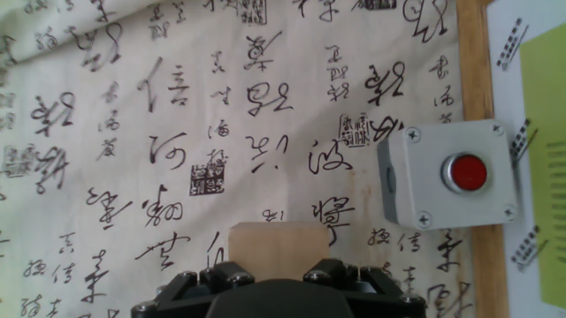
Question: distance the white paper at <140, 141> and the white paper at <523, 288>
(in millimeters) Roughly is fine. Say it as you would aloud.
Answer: Three hundred thirty-nine millimetres

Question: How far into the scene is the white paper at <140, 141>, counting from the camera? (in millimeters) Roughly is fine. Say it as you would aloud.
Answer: Three hundred fifty-eight millimetres

